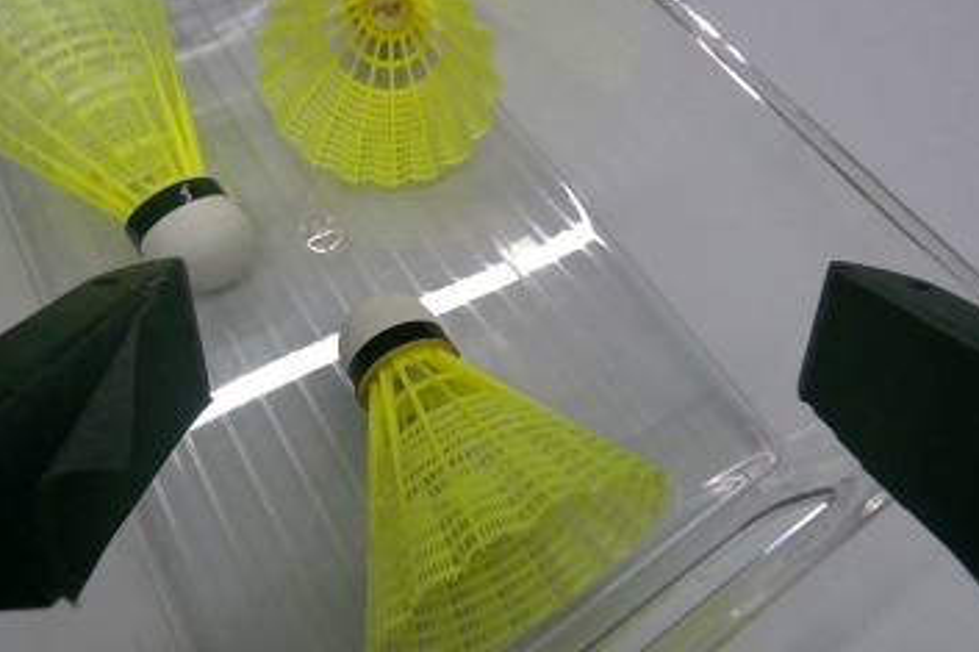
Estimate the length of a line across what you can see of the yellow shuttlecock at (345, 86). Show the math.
Physical span ≈ 6.9 cm
Edges: (259, 86), (497, 86)
Span in pixels = 497 - 259 = 238 px
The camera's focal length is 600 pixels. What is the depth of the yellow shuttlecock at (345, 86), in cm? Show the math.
Depth = focal length * physical span / span in pixels = 600 * 6.9 / 238 = 17.4 cm
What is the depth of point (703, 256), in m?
0.191
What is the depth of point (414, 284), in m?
0.178
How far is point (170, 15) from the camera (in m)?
0.217
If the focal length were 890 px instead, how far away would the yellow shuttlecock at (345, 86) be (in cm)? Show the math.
Depth = focal length * physical span / span in pixels = 890 * 6.9 / 238 = 25.8 cm
